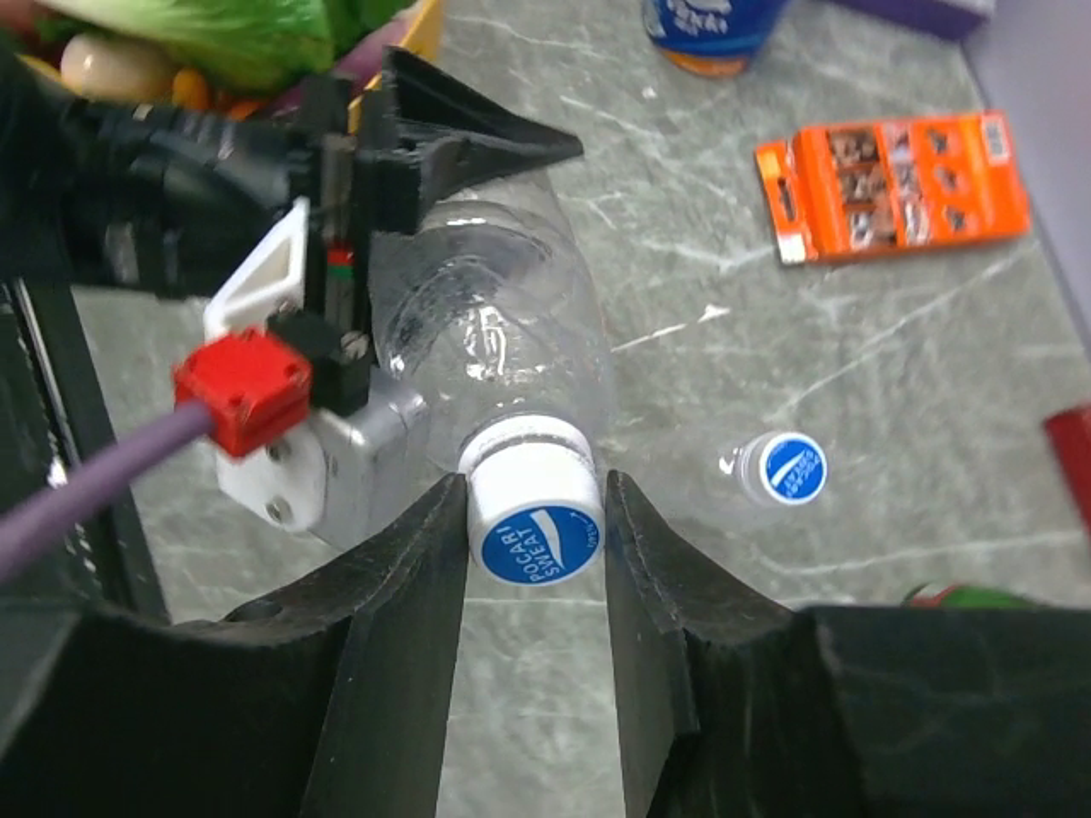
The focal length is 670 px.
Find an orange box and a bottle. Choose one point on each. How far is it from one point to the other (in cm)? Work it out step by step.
Orange box: at (929, 183), depth ≈ 50.7 cm
Bottle: at (710, 38), depth ≈ 47.8 cm
Offset in the image plane ≈ 19.9 cm
Depth offset = 50.7 - 47.8 = 2.9 cm
Straight-line distance = √(offset in the image plane² + depth offset²) = √(19.9² + 2.9²) = 20.1 cm
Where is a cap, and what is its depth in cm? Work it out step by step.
Pixel: (529, 467)
Opposite edges: (520, 415), (544, 584)
Size in pixels = √((544 - 520)² + (584 - 415)²) = 171 px
Actual size ≈ 3.7 cm
Depth = focal length × actual size / size in pixels = 670 × 3.7 / 171 = 14.5 cm
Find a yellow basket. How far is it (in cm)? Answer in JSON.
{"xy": [421, 38], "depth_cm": 39.5}
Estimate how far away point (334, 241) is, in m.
0.173
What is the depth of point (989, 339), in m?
0.526
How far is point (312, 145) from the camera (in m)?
0.170
